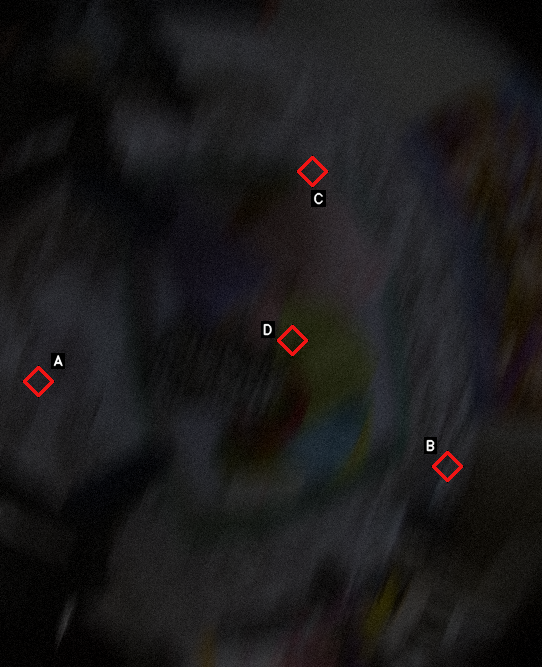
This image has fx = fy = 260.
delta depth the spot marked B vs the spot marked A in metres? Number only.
0.137
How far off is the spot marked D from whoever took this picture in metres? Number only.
0.179
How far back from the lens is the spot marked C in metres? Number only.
0.152
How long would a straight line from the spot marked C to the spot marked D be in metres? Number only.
0.125
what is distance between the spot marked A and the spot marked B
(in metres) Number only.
0.537
